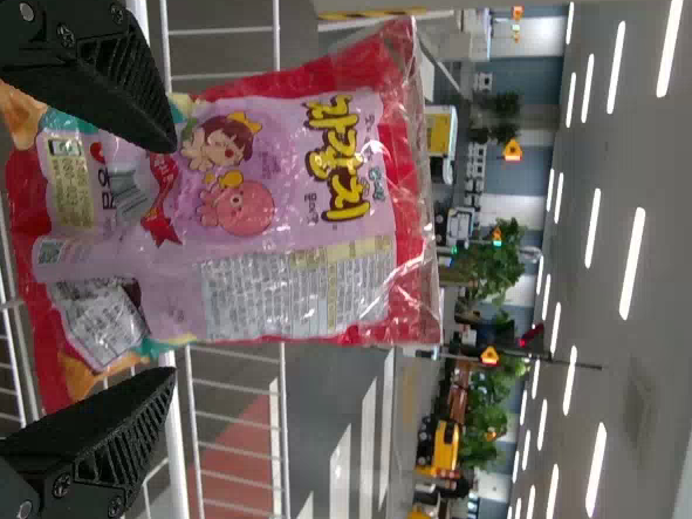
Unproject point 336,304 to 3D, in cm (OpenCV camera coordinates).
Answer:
(-0.5, 2.3, 24.2)

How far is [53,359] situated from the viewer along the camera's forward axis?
0.772 ft

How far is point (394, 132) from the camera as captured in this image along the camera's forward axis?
234 mm

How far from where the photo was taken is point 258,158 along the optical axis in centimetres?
21.2

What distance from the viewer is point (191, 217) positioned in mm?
210

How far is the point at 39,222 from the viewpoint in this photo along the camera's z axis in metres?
0.219

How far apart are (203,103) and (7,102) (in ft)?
0.274

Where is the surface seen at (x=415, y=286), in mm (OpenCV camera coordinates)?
(39, 15, 258)

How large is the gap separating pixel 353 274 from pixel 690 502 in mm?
232

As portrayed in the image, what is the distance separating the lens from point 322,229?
22.2cm

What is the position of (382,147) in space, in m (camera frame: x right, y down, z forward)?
(0.018, -0.056, 0.231)

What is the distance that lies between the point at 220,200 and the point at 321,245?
5.1 centimetres

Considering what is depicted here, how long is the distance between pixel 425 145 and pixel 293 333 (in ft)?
0.406

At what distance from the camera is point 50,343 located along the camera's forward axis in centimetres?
23.3

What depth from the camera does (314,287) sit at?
0.233 metres

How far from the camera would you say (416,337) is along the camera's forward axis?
10.55 inches

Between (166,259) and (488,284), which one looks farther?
(488,284)

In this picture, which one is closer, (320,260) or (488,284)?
(320,260)

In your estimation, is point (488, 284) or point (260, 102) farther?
point (488, 284)

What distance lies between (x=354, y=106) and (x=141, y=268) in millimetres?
127

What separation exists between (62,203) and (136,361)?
9.4cm
